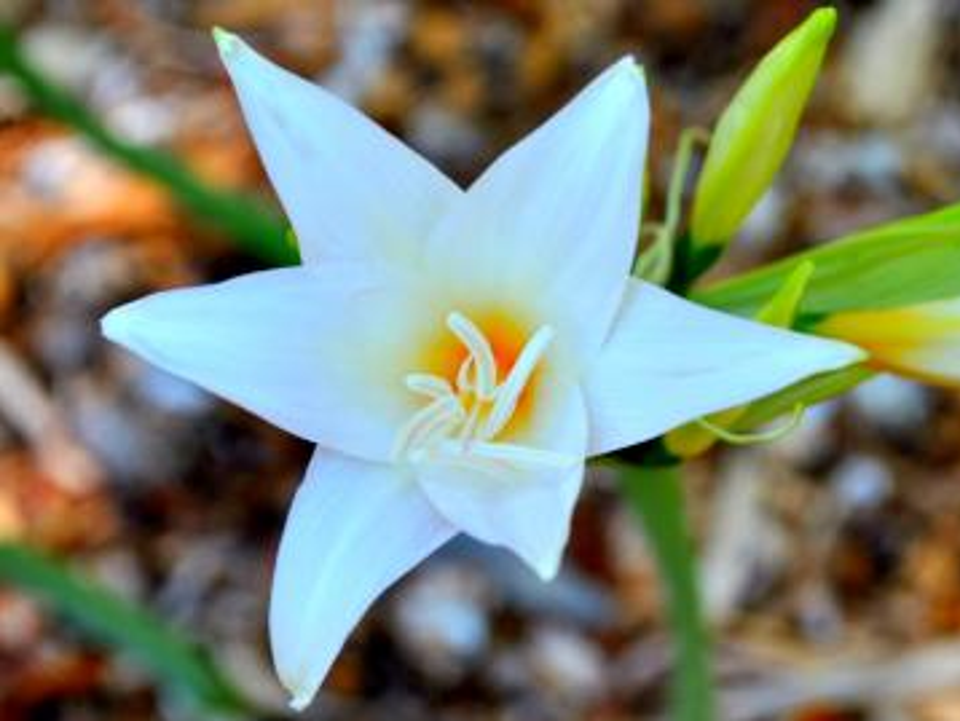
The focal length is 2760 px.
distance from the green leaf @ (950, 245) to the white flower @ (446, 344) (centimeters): 6.9
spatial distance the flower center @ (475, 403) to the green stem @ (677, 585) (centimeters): 7.8
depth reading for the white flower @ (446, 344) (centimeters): 36.7
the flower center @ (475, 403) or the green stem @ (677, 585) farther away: green stem
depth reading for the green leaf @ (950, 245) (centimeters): 37.2
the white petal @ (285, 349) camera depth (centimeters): 34.9
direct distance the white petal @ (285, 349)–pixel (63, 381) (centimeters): 25.9
